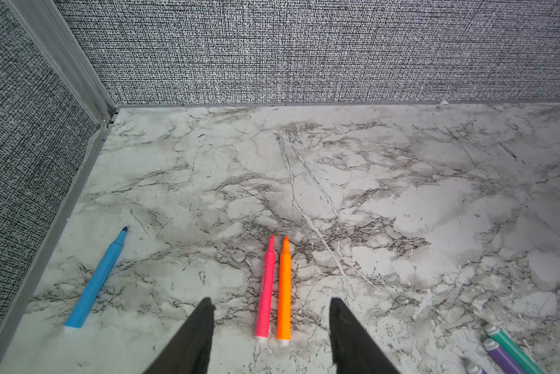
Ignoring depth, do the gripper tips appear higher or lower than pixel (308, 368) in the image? Higher
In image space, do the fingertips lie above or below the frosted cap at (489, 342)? Above
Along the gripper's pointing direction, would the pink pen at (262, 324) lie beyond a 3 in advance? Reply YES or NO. YES
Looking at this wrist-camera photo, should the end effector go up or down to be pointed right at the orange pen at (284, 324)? Down
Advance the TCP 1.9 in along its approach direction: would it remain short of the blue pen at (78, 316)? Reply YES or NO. YES
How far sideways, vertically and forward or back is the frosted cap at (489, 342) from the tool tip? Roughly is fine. 10 in to the right; 7 in down; 3 in forward
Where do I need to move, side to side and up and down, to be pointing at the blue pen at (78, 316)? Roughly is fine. 9 in to the left; 6 in down
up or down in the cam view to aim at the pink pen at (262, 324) Down
